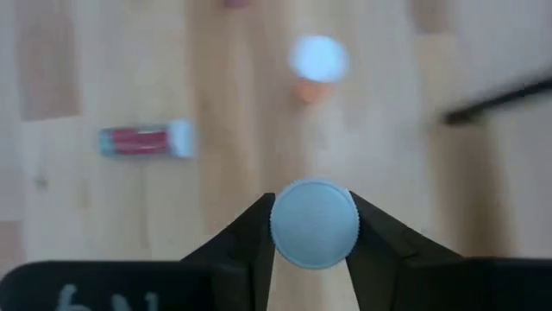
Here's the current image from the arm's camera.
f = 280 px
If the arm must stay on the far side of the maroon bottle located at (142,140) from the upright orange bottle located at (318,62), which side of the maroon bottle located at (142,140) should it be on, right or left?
left
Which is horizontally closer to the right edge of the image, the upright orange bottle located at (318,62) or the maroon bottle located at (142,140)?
the upright orange bottle
